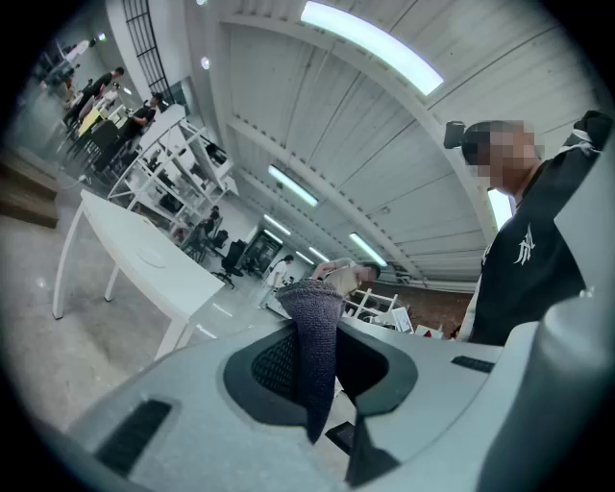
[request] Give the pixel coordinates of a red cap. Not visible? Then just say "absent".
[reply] absent
[request] How far from the table at (183, 283) is the point at (182, 233)? Not visible? Then just say "absent".
[reply] approx 3.90 meters
